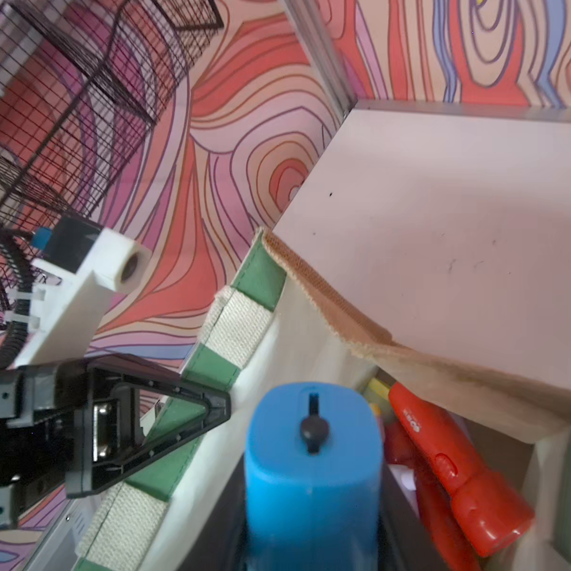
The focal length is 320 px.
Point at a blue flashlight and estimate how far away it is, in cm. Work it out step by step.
Position in the image: (312, 485)
Edge pixels: (245, 476), (381, 476)
Apparent size = 381 − 245 = 136 px
Real size ≈ 2.9 cm
Depth = focal length × real size / apparent size = 320 × 2.9 / 136 = 6.8 cm
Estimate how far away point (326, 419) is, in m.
0.078
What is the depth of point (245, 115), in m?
0.539
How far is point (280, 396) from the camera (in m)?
0.084
